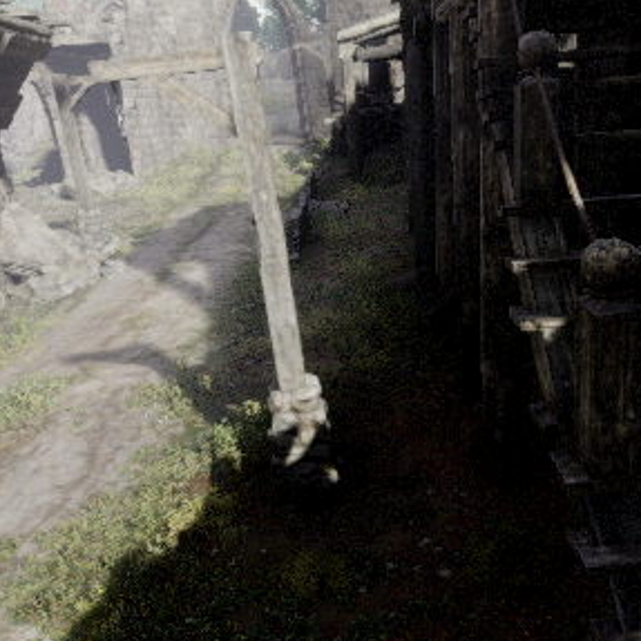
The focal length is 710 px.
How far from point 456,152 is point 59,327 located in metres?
9.39

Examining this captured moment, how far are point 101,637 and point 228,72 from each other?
17.0 feet

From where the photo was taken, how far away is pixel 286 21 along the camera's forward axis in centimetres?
3547

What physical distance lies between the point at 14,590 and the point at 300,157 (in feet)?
81.6

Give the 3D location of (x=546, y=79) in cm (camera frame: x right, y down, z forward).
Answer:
(163, -172, 505)

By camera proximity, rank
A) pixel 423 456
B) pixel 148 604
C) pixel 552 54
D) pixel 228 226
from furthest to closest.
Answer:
pixel 228 226, pixel 423 456, pixel 148 604, pixel 552 54

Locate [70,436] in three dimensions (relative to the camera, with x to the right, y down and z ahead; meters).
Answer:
(-3.39, 1.62, 10.21)

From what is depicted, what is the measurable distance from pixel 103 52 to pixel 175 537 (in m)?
32.4

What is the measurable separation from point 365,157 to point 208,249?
1274 centimetres

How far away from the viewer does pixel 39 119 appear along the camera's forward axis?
6601 centimetres

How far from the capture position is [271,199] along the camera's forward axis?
725cm

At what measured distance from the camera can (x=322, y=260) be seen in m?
17.7

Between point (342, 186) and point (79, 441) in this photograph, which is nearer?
point (79, 441)

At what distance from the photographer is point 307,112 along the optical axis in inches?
1432

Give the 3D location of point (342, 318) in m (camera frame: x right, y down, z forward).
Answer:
(0.47, -0.03, 13.15)

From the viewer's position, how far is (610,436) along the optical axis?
3.77 meters

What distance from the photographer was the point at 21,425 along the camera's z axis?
10.8 m

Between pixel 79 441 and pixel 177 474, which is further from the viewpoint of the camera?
pixel 79 441

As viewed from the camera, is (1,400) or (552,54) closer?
(552,54)

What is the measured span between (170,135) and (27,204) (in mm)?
8481

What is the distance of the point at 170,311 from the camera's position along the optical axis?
15138 millimetres

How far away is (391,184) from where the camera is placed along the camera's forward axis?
25250mm

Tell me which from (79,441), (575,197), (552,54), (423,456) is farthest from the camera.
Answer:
(79,441)
